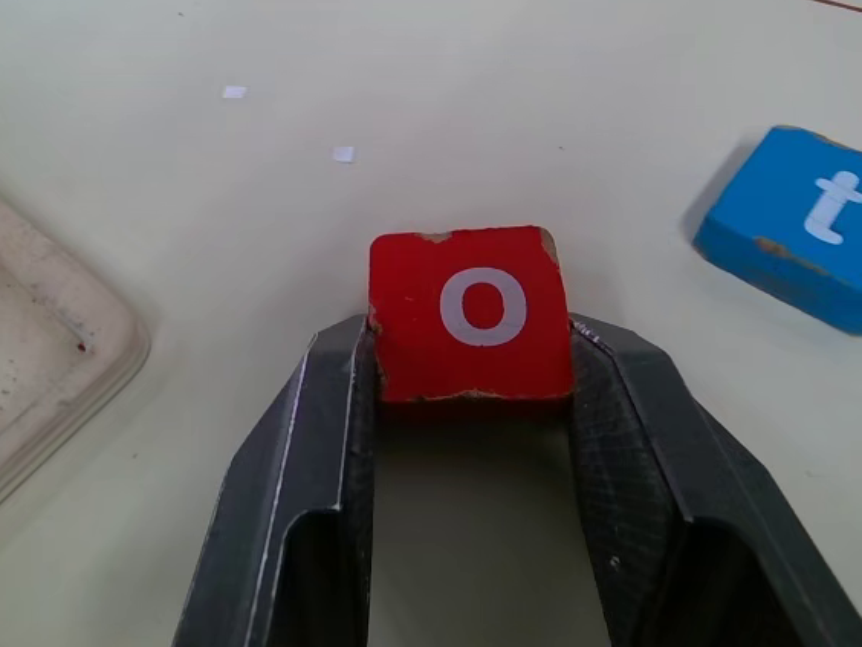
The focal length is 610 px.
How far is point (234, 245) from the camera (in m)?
0.12
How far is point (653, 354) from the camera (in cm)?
8.1
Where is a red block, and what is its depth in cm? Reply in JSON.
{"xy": [473, 312], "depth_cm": 9.4}
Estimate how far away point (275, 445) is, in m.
0.07
